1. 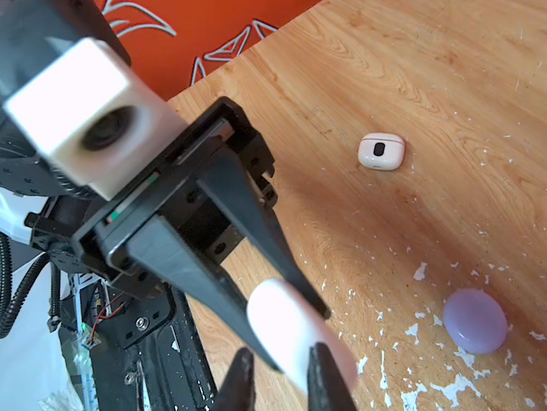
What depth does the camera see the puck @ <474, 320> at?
About 31.3 centimetres
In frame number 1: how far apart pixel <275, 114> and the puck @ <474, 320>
About 36.0 centimetres
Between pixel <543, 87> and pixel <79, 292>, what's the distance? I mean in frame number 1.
About 63.8 centimetres
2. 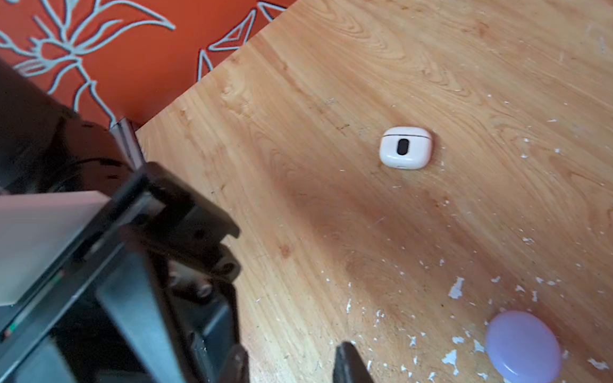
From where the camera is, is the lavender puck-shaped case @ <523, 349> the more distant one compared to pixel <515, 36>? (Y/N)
N
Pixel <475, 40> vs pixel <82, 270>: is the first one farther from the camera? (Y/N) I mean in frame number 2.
Y
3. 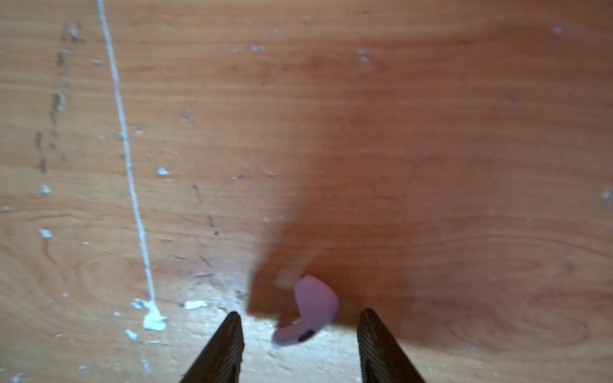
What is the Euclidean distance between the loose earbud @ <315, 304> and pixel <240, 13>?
About 10.1 centimetres
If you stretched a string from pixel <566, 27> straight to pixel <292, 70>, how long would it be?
About 8.5 centimetres
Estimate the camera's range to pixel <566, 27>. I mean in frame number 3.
About 7.6 centimetres
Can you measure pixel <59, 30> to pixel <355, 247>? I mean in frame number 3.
About 13.6 centimetres
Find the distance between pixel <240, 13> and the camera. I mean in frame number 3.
About 8.5 centimetres
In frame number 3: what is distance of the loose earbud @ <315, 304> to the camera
About 9.8 centimetres
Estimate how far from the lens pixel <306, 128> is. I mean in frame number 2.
About 47.1 centimetres
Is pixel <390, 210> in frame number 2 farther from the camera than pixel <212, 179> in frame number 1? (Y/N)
Y
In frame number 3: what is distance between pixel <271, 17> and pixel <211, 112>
About 3.8 centimetres
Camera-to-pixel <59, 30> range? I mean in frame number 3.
About 9.2 centimetres
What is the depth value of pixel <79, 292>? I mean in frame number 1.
About 48.7 centimetres
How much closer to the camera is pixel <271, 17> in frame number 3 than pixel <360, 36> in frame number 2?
42.6 centimetres
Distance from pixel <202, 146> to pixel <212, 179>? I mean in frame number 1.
About 1.8 centimetres
